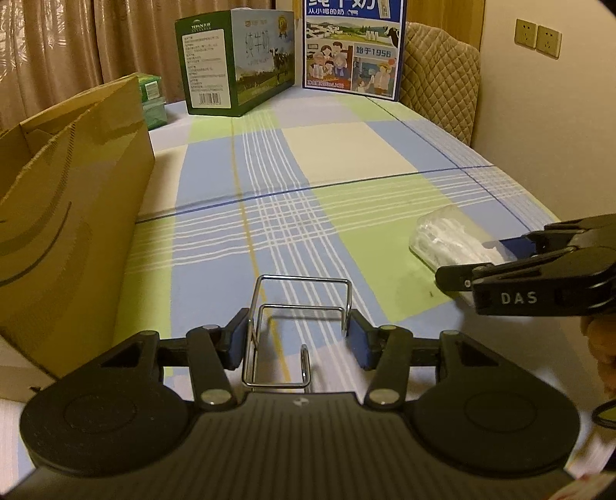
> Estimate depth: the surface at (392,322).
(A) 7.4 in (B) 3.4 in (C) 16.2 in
A
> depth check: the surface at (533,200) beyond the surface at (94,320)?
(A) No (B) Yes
B
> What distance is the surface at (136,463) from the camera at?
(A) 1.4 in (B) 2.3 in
A
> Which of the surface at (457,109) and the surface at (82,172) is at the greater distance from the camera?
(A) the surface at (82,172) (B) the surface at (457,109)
B
